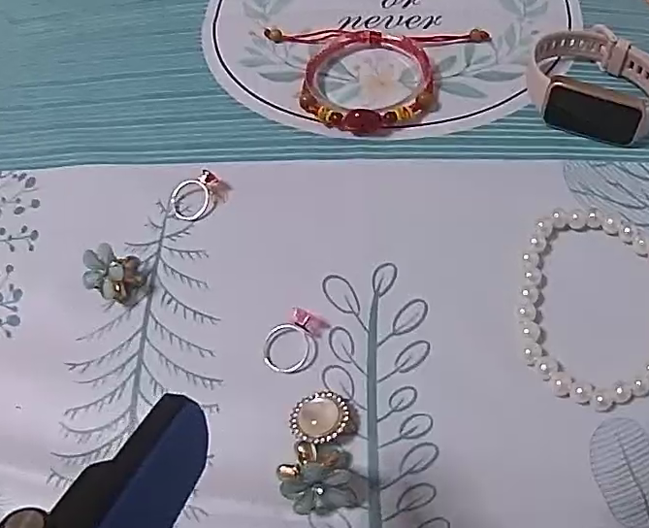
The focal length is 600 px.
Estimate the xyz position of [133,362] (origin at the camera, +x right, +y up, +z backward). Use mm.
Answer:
(-71, -36, -209)

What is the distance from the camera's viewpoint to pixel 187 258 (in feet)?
0.747

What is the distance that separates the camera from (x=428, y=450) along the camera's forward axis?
180mm

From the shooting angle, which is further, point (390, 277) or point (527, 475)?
point (390, 277)

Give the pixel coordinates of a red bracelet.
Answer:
(370, 82)

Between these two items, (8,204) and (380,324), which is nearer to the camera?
(380,324)

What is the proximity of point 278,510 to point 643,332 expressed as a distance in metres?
0.138

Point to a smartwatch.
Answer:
(603,82)

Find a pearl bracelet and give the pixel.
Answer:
(600, 306)

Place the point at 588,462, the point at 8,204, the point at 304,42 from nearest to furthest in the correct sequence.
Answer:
the point at 588,462
the point at 8,204
the point at 304,42

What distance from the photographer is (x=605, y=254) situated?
0.205 meters

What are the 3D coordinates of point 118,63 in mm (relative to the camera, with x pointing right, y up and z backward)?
(-115, 104, -296)

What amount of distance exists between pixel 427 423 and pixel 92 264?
0.137m

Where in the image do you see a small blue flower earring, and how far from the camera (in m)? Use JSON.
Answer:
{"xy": [113, 273], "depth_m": 0.216}

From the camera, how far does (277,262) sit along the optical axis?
22.2cm

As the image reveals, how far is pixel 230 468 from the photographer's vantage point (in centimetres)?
18.5

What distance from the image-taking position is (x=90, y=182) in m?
0.254

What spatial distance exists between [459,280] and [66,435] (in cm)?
15.5

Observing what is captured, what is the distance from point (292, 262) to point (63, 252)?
10.1 cm

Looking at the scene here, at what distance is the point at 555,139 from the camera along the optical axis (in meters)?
0.236

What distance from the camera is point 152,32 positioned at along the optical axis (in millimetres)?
306
